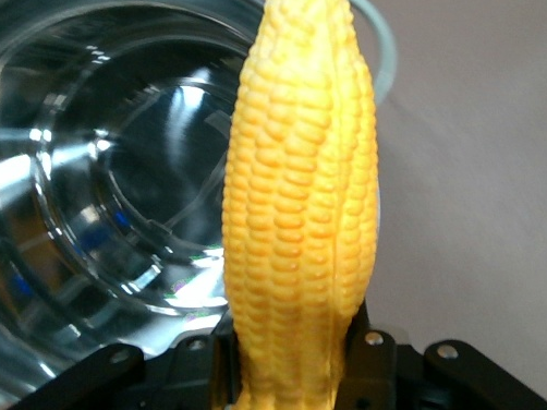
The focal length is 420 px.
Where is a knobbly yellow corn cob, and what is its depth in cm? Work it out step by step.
Pixel: (300, 185)
Edges: (227, 170), (376, 170)
Apparent span = 376 − 227 = 149 px
Real span ≈ 4.2 cm
Distance = focal length × real span ÷ apparent span = 420 × 4.2 ÷ 149 = 11.8 cm
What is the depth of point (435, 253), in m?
0.358
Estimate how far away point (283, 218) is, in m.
0.110
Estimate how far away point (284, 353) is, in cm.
12.0
